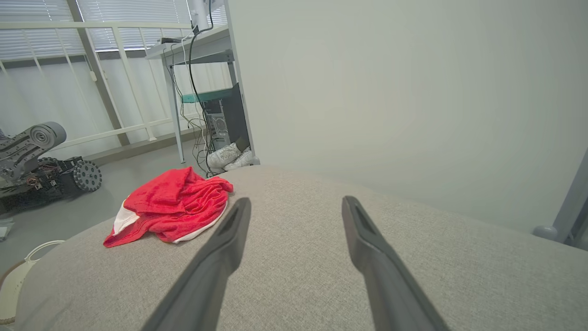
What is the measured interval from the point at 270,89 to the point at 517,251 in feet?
2.533

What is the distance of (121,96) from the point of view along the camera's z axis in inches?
77.14

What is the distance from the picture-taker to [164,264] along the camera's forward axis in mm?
270

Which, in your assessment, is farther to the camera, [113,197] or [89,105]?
[89,105]

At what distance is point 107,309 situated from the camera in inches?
8.89

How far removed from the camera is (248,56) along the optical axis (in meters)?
0.802

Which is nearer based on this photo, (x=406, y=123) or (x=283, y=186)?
(x=283, y=186)

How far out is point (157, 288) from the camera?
0.781ft

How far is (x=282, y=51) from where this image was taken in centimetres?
71.4

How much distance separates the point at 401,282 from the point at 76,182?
199.3cm

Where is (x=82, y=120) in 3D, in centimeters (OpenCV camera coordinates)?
(-179.9, -54.6, 187.6)

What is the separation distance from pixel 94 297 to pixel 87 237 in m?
0.172

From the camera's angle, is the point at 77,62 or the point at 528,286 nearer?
the point at 528,286

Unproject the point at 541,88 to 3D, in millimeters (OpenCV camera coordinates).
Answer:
(445, -172, 382)

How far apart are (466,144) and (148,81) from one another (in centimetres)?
246.6

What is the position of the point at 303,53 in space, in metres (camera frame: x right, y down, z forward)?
(0.029, -0.390, 0.673)

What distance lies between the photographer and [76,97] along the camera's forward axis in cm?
177.7

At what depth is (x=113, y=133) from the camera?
1963 mm

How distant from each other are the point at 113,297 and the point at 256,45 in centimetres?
80.3

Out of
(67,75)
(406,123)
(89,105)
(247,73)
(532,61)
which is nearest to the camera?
(532,61)

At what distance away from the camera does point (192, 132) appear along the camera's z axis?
212.7 cm

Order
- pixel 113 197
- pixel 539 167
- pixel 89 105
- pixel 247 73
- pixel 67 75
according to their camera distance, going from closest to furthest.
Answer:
1. pixel 539 167
2. pixel 247 73
3. pixel 113 197
4. pixel 67 75
5. pixel 89 105

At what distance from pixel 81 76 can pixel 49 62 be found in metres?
0.196
